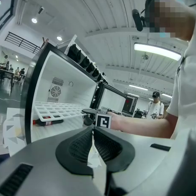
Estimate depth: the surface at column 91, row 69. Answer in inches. 54.1 in
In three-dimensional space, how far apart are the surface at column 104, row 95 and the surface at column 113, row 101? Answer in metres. 0.131 m
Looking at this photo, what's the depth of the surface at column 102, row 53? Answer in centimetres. 242.0 cm
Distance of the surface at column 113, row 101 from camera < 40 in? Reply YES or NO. YES
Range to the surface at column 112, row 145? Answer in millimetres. 69 mm
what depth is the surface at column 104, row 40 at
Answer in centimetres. 163.8 cm
